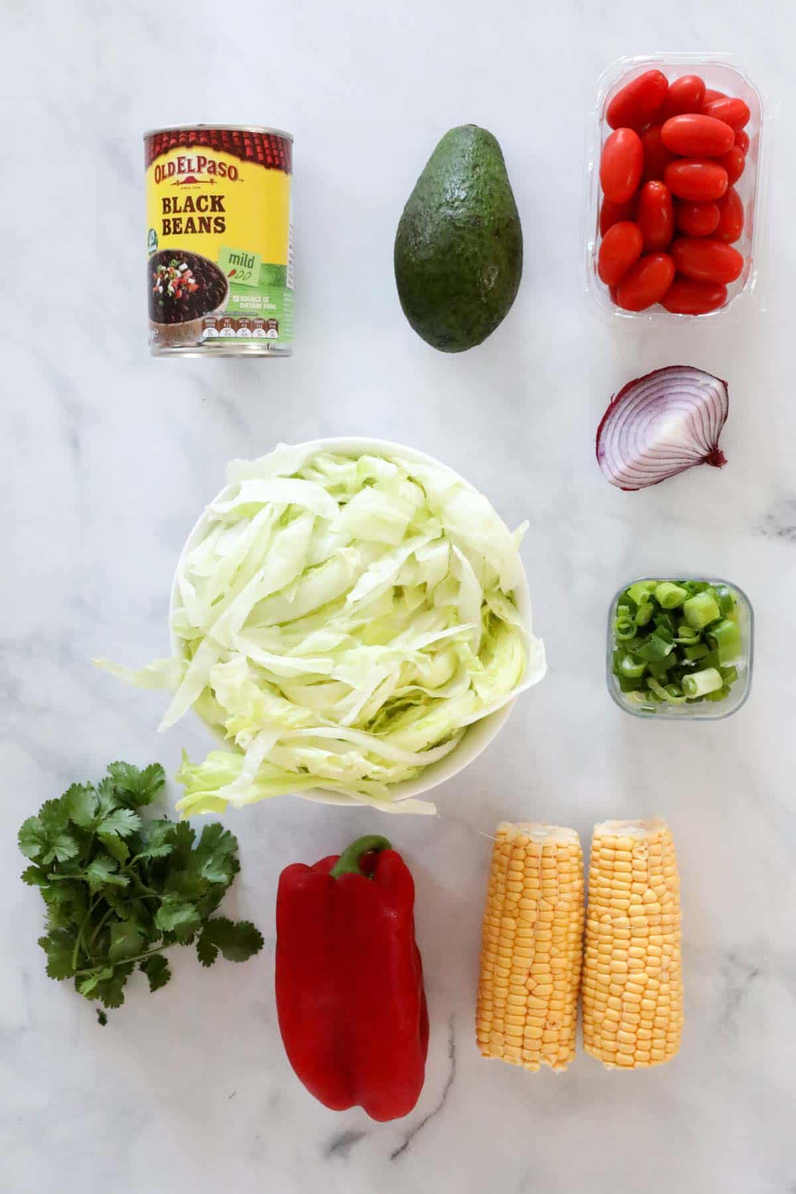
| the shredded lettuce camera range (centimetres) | 67 |
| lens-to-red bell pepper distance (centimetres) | 75 |
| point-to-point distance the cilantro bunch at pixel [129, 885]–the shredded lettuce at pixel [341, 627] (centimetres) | 21 |
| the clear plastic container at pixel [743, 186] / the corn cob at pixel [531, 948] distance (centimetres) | 39 |
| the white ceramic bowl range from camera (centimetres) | 70 |
